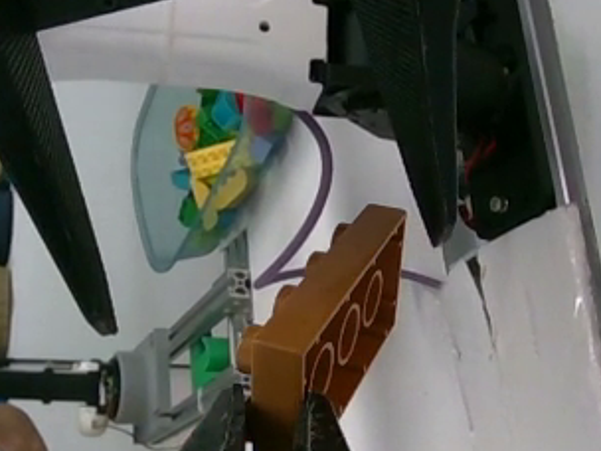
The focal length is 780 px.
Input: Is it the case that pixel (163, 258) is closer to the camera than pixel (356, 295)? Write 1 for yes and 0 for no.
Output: 0
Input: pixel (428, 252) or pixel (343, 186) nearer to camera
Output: Pixel (428, 252).
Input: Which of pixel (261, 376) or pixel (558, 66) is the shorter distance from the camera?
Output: Pixel (261, 376).
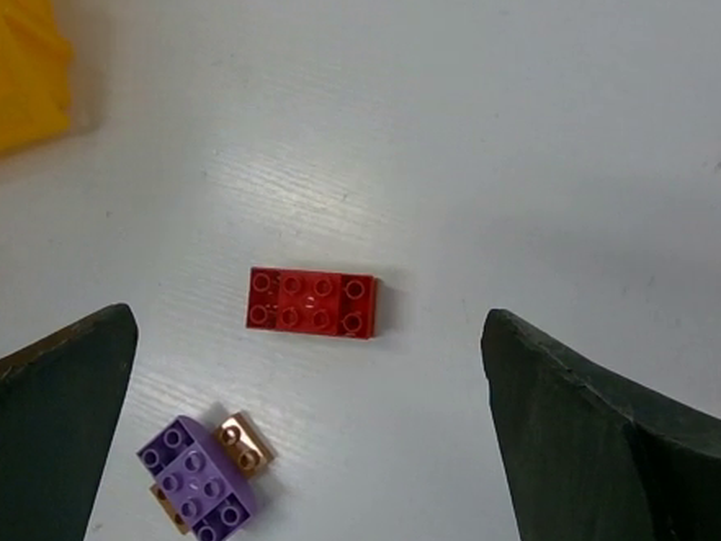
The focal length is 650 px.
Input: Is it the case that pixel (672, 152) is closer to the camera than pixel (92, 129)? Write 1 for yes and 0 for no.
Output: 1
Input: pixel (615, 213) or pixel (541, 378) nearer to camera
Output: Pixel (541, 378).
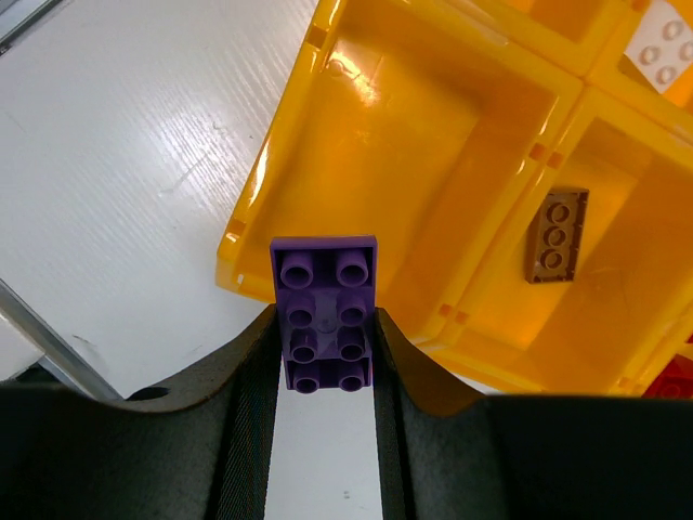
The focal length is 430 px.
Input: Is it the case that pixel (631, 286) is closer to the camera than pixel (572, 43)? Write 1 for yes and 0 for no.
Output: 0
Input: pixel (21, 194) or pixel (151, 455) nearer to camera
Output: Pixel (151, 455).
